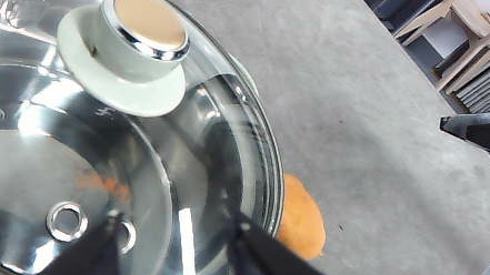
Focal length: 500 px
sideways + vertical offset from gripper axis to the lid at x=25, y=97 Left: 10.7 cm, then down: 3.3 cm.
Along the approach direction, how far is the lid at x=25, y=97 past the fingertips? 22.4 cm.
